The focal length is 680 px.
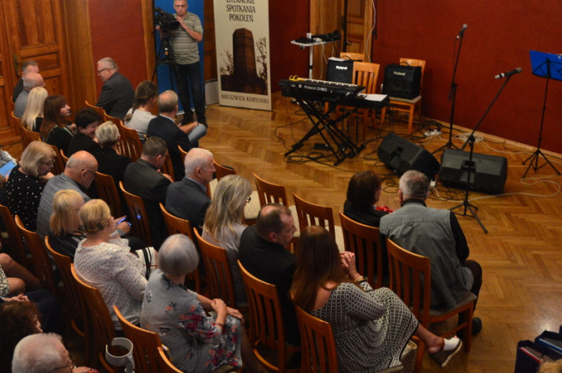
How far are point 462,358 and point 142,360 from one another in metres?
2.10

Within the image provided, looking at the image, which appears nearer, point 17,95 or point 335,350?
point 335,350

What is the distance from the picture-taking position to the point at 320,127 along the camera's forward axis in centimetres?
848

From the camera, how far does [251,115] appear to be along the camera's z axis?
9182mm

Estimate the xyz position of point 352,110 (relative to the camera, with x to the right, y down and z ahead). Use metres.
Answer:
(0.82, -0.87, 7.89)

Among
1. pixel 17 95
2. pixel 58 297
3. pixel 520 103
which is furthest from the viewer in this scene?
pixel 520 103

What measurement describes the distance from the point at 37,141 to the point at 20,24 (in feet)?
12.1

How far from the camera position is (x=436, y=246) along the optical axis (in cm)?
394

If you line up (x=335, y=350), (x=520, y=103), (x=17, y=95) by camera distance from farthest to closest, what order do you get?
(x=520, y=103), (x=17, y=95), (x=335, y=350)

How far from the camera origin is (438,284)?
3.96 metres

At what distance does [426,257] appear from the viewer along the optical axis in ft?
12.4

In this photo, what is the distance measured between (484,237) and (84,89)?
4989 mm

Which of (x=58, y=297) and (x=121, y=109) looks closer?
(x=58, y=297)

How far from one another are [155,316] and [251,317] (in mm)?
745

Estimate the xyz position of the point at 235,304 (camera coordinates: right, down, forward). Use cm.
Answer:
(-27, 68, 395)

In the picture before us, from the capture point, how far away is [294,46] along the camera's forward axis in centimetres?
1001

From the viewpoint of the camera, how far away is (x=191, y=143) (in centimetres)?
592

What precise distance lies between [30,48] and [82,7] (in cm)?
78

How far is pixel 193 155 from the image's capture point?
4470mm

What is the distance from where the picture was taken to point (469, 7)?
318 inches

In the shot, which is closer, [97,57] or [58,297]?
[58,297]

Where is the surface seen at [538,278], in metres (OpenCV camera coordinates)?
(1.90, 0.68, 5.22)

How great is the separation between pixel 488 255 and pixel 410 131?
307 centimetres
